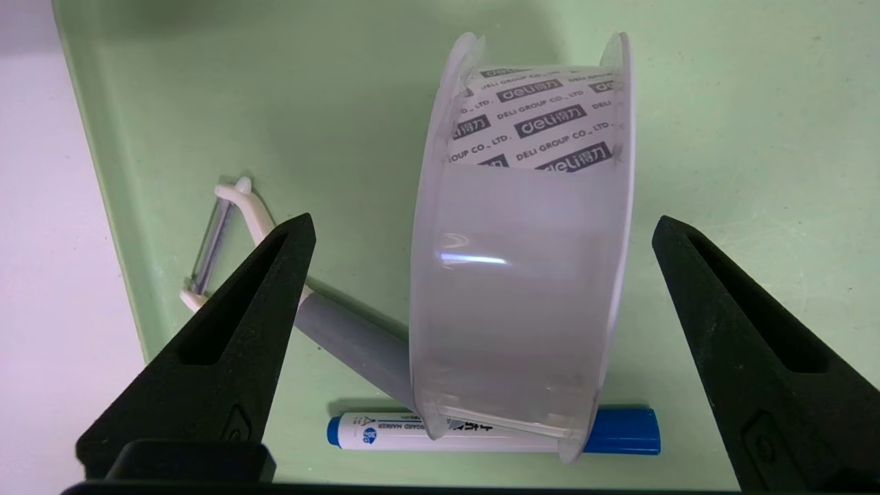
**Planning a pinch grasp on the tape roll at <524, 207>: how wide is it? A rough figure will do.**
The tape roll at <524, 207> is approximately 4 cm in width.

